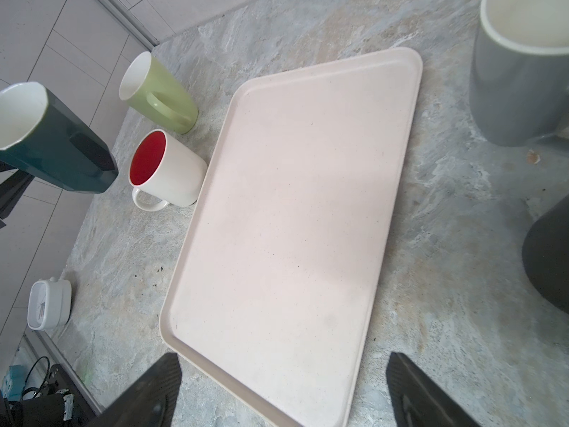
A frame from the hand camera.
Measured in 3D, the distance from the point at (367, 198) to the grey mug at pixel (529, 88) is 0.135m.
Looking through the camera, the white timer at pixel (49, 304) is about 0.463m away.
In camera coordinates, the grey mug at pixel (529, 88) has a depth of 0.142m.
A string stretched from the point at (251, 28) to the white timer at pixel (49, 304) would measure 0.640m.
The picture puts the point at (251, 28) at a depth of 0.476m.
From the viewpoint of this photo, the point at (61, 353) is 0.461m away.
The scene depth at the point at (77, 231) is 0.619m.
